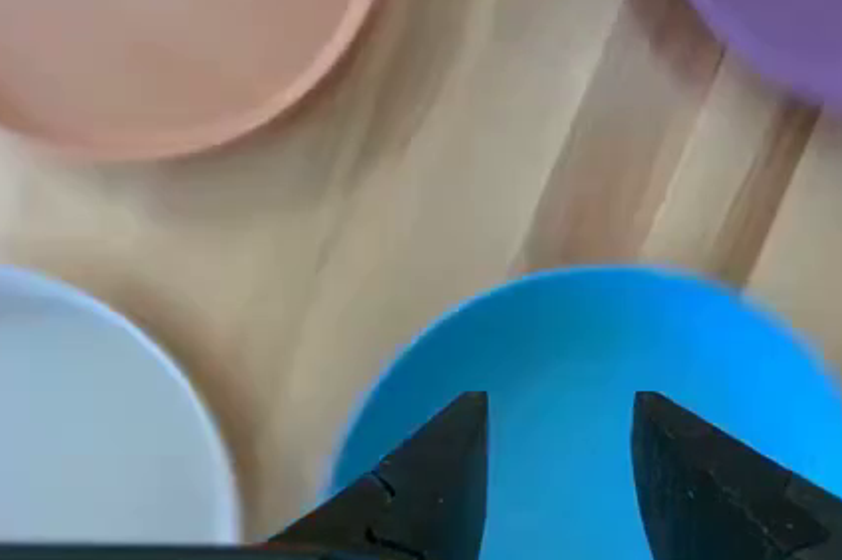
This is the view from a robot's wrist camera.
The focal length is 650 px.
If the orange-tan plate near [130, 52] were pushed a little toward the left edge of the frame, would it get farther from the centre?
yes

Would the NumPy slice img[:, img.shape[1] // 2:] include the part of the orange-tan plate near [130, 52]?
no

